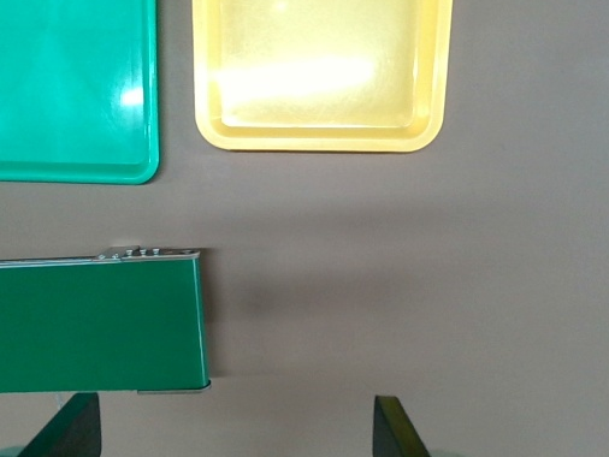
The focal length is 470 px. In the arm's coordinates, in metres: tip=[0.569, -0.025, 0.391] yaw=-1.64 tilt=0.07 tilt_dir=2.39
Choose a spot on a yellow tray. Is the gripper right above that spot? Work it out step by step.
Yellow tray: pixel (321, 42)
Going straight down, the gripper lands at: (275, 230)
Gap right in the picture ≈ 0.053 m
Gap up in the picture ≈ 0.209 m
Picture right, in the arm's axes = (cos(yaw), sin(yaw)) = (cos(-1.64), sin(-1.64)) = (-0.069, -0.998)
Picture up, in the arm's axes = (-sin(yaw), cos(yaw)) = (0.998, -0.069)
Move = gap right × picture right + gap up × picture up = 0.053 × (-0.069, -0.998) + 0.209 × (0.998, -0.069) = (0.205, -0.067) m
Target = tip + move = (0.569, -0.025) + (0.205, -0.067) = (0.774, -0.092) m
Distance to move = √(0.205² + (-0.067)²) = 0.216 m
Lined up (within 0.02 m)? 0.216 ≥ 0.02, so no
